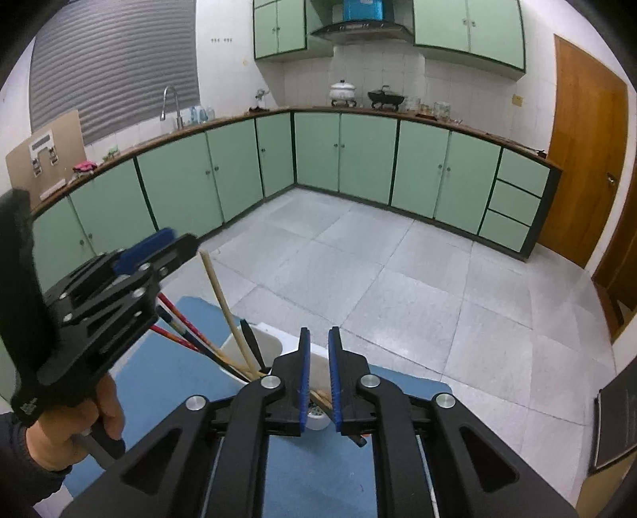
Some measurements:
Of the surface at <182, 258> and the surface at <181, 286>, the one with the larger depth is the surface at <181, 286>.
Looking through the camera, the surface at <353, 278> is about 1.30m away.
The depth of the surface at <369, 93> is 1.55m.
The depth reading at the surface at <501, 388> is 0.75m.
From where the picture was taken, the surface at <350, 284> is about 1.27m away.
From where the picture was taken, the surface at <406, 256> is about 1.44m away.
